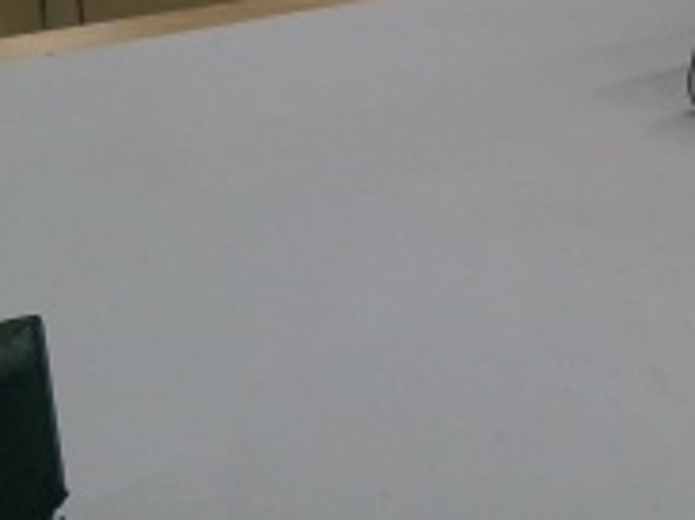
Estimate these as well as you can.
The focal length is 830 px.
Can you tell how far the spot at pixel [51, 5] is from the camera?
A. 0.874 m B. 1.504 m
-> B
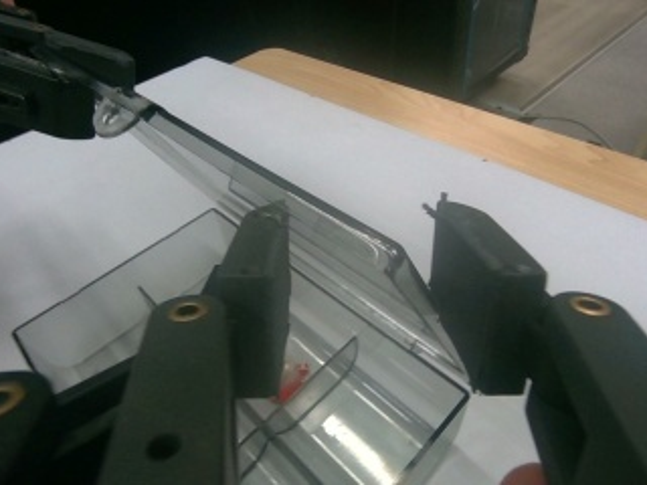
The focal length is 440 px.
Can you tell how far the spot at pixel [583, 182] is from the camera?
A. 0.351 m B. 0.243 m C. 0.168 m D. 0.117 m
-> A
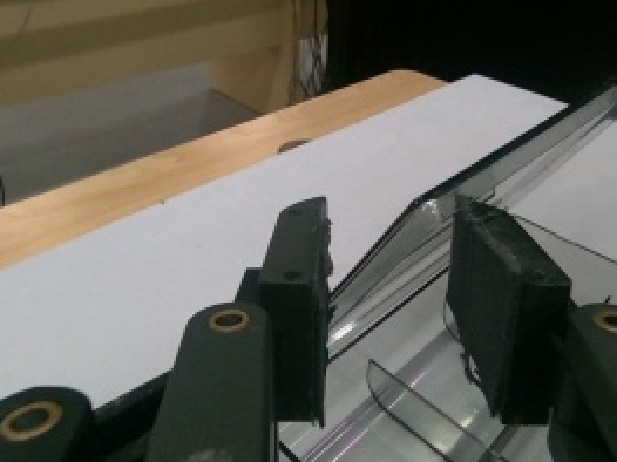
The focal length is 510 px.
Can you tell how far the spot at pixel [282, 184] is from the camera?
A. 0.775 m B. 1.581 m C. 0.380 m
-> C
